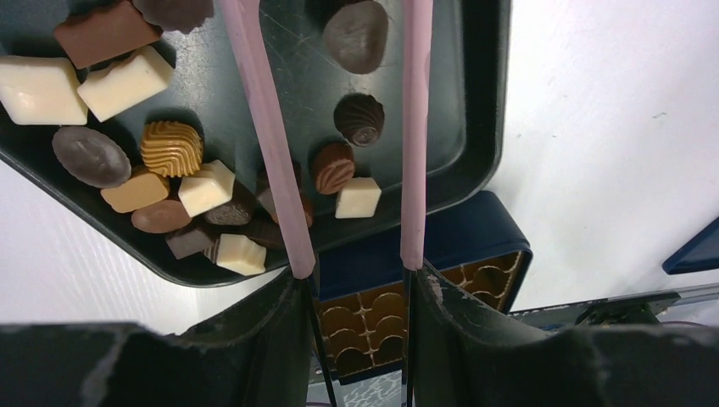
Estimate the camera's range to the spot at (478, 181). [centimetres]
roughly 25.4 cm
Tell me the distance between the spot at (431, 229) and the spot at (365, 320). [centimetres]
roughly 10.3 cm
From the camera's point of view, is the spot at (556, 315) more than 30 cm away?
yes
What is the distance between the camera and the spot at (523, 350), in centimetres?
roughly 4.3 cm
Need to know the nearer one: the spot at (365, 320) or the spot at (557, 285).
the spot at (365, 320)
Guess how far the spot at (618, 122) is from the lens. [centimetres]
roughly 28.0 cm
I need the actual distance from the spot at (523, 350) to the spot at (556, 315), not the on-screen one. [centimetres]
roughly 59.7 cm
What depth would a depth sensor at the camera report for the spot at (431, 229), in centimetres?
roughly 27.4 cm
